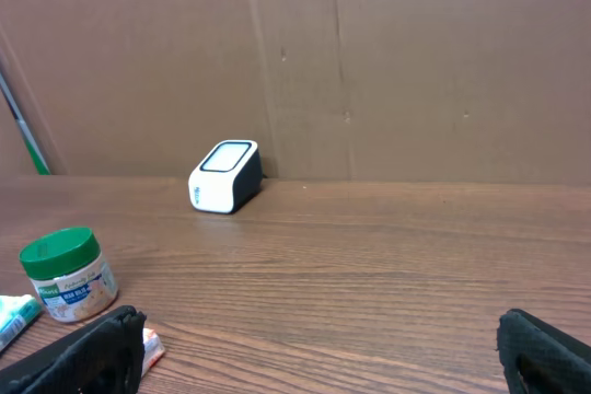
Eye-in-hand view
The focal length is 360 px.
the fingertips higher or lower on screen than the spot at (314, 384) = higher
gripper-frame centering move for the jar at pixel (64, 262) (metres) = left by 0.27 / down by 0.14
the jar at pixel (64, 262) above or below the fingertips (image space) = above
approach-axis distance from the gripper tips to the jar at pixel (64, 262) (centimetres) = 22
